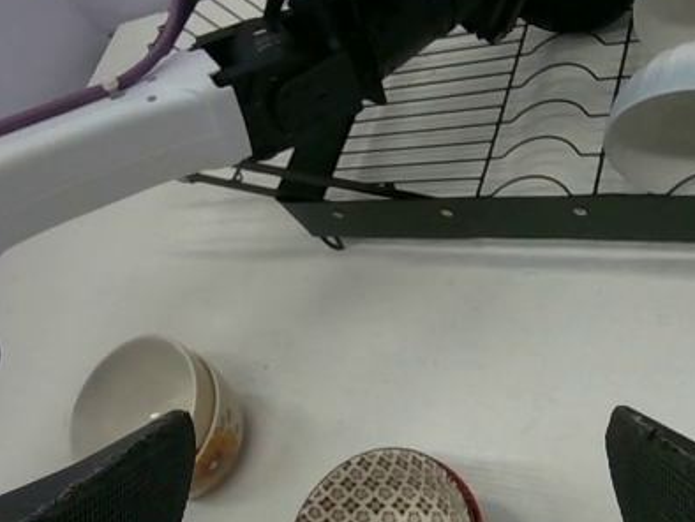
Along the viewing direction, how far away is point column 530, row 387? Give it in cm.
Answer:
43.6 cm
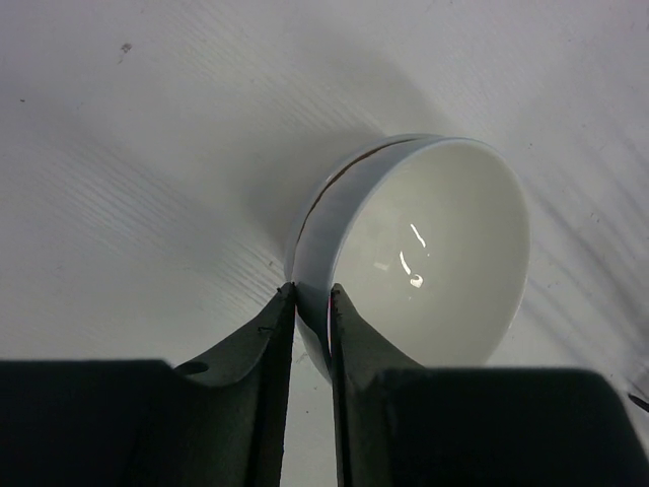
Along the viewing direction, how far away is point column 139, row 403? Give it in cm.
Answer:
3.5 cm
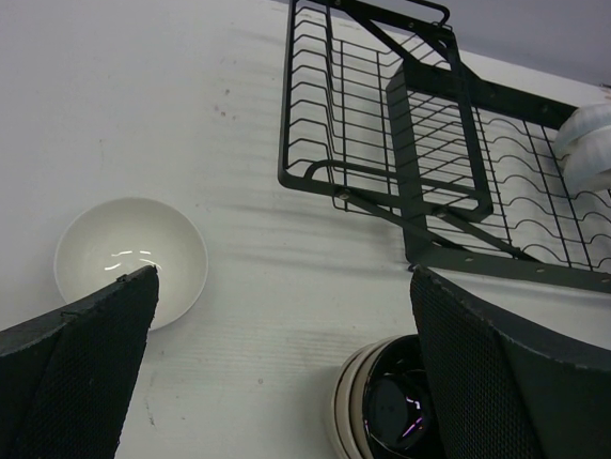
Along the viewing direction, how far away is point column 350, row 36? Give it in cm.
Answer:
65.6 cm
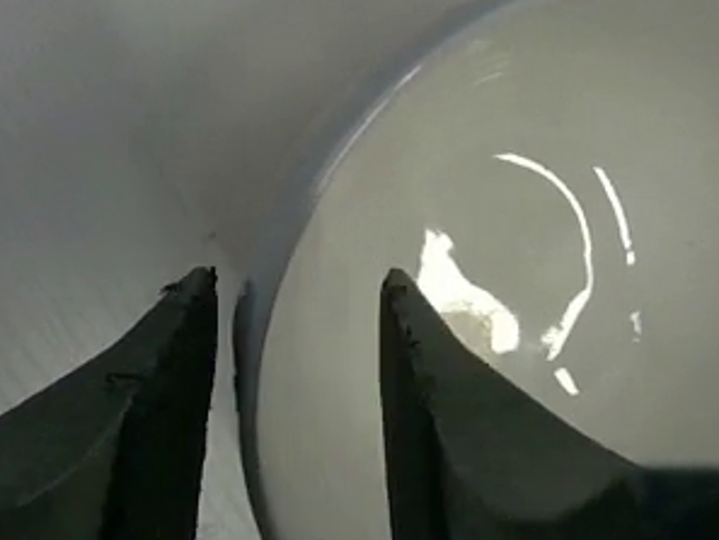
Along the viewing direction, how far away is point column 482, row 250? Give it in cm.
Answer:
19.2 cm
